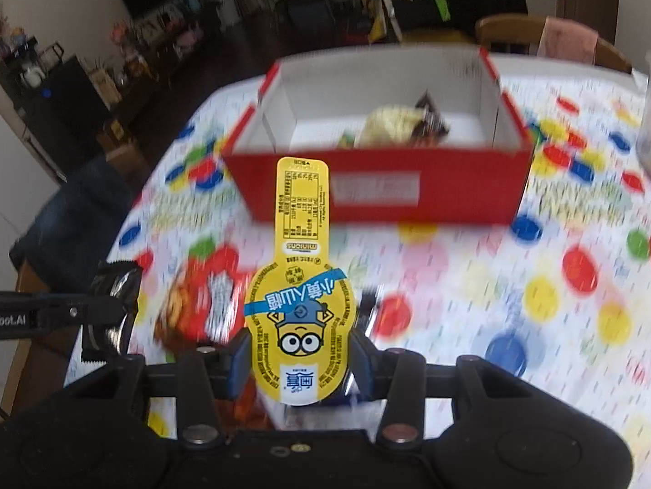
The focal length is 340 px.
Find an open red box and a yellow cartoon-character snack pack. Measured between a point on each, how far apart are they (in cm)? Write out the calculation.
Open red box: pixel (378, 193), depth ≈ 30.1 cm
Yellow cartoon-character snack pack: pixel (300, 275), depth ≈ 14.0 cm
Difference in the image plane ≈ 9.6 cm
Depth difference = 30.1 - 14.0 = 16.1 cm
Total distance = sqrt(difference in the image plane^2 + depth difference^2) = sqrt(9.6^2 + 16.1^2) = 18.7 cm
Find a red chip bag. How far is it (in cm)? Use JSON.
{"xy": [205, 298], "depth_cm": 31.3}
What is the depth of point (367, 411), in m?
0.21
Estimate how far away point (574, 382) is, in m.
0.20
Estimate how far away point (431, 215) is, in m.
0.31
